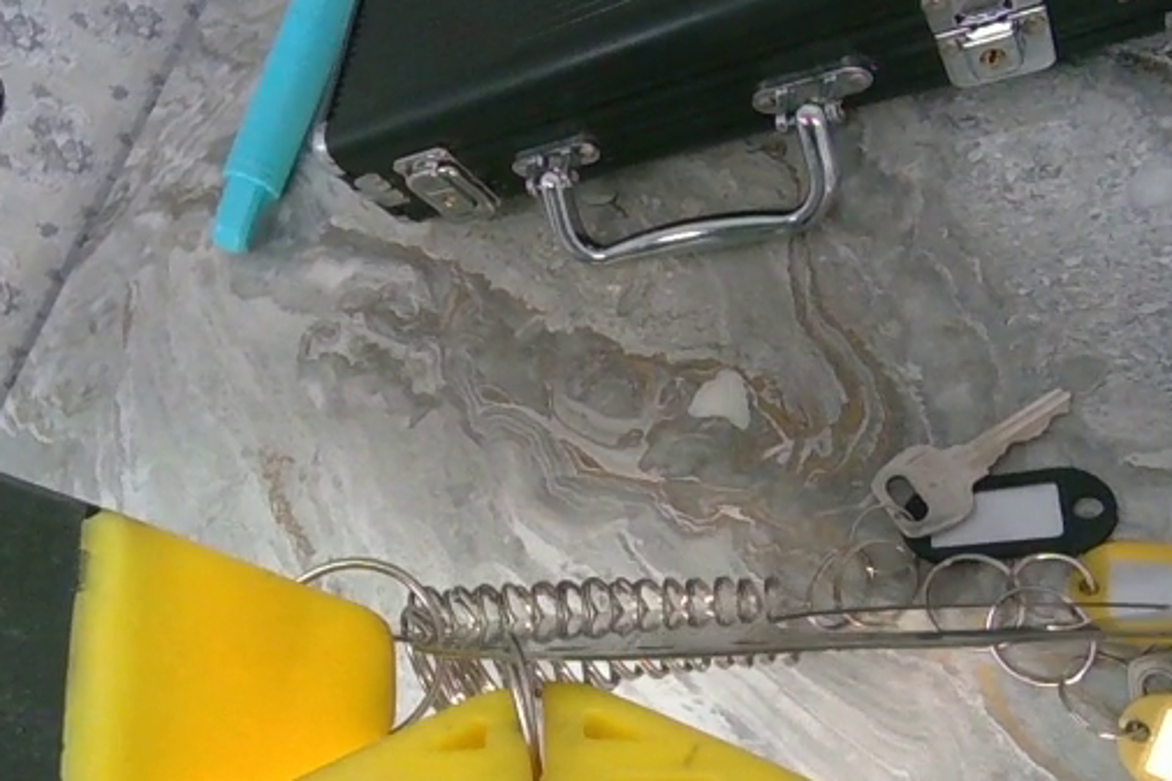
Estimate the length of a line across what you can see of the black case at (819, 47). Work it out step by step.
Physical size ≈ 26.7 cm
Opposite edges: (348, 47), (1096, 47)
Size in pixels = 1096 - 348 = 748 px
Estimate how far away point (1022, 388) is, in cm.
23.2
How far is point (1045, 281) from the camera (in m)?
0.24
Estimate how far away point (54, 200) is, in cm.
65.5
